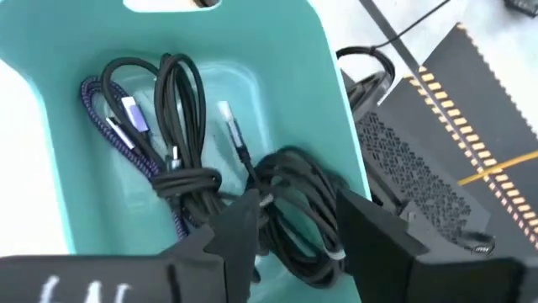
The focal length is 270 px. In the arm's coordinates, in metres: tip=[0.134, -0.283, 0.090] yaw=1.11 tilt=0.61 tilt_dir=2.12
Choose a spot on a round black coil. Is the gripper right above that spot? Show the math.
Round black coil: pixel (303, 202)
Where the gripper would land: (239, 196)
Error right in the picture ≈ 0.024 m
Error up in the picture ≈ -0.003 m
Picture right, in the arm's axes = (cos(yaw), sin(yaw)) = (cos(1.11), sin(1.11)) = (0.445, 0.896)
Picture up, in the arm's axes = (-sin(yaw), cos(yaw)) = (-0.896, 0.445)
Move = error right × picture right + error up × picture up = 0.024 × (0.445, 0.896) + (-0.003) × (-0.896, 0.445) = (0.013, 0.020) m
New position = tip + move = (0.134, -0.283) + (0.013, 0.020) = (0.147, -0.263) m
Length of the move = √(0.013² + 0.020²) = 0.024 m
Lined up (within 0.02 m)? 0.024 ≥ 0.02, so no
